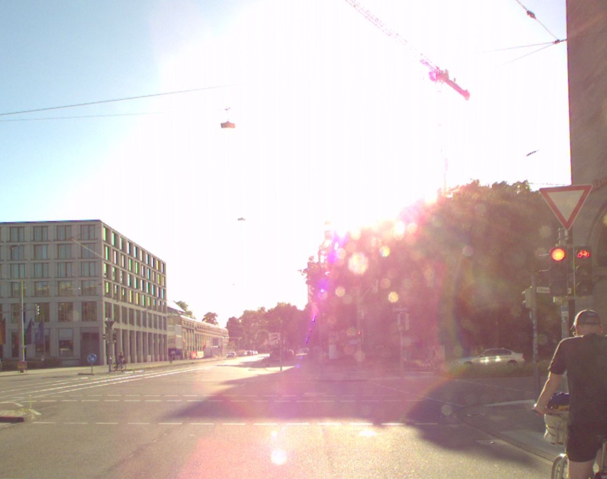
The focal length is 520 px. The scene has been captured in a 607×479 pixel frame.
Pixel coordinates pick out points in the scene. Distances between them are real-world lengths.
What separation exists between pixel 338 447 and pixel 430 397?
9230 millimetres

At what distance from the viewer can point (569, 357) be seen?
3705mm

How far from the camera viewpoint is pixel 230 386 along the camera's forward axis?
21.7 meters

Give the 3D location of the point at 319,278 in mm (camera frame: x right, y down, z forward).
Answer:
(1329, 3611, 48080)

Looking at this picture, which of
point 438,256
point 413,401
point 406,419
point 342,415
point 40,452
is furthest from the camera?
point 438,256

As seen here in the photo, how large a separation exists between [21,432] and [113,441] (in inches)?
96.3

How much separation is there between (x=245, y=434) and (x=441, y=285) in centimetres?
3424

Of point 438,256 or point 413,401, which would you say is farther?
point 438,256

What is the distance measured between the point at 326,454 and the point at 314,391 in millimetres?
12045

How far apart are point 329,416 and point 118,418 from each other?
16.3 ft

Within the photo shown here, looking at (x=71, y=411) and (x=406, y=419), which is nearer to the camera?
(x=406, y=419)

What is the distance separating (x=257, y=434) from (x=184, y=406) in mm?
5567

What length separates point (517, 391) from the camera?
17.6m

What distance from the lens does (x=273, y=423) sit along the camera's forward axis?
10816mm

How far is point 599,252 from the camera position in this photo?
13740 millimetres

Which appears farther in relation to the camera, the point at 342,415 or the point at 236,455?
the point at 342,415

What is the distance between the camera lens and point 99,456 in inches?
290

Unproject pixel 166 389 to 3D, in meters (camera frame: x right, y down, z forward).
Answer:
(-5.72, 6.05, 20.77)

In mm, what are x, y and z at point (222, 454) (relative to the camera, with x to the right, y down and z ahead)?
(-1265, 3229, 7535)

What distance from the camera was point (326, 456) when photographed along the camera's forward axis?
288 inches

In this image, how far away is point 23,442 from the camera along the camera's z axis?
28.0 feet

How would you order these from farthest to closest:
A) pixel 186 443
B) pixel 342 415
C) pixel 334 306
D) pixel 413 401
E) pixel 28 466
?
pixel 334 306
pixel 413 401
pixel 342 415
pixel 186 443
pixel 28 466

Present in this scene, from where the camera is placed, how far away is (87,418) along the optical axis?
1179cm
